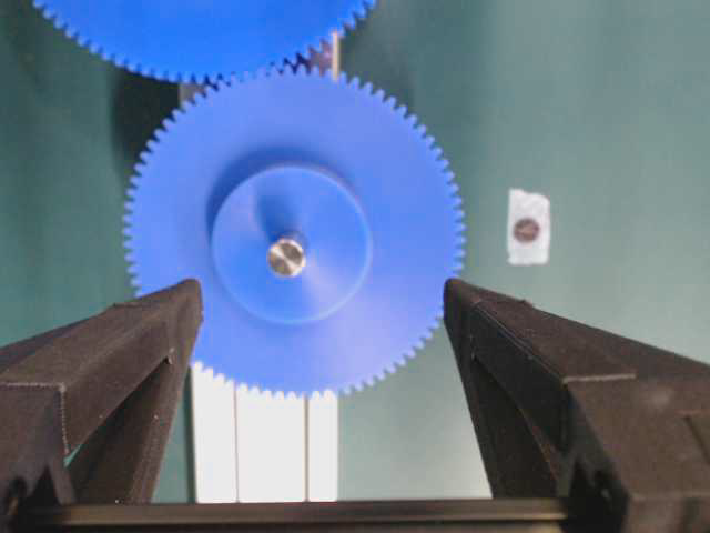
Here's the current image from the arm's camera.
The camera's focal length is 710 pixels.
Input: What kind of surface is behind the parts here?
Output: A flat, dull green board or panel.
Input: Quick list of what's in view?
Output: Two blue toothed wheels, a metal pin, a white grooved strip, a white patch with a dark spot, dark gripper fingers
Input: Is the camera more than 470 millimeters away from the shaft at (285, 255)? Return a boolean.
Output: False
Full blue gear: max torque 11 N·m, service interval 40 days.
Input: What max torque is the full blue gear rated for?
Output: The full blue gear is rated for a max torque of 11 N·m.
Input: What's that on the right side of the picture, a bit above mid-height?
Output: A small white patch with a dark round spot
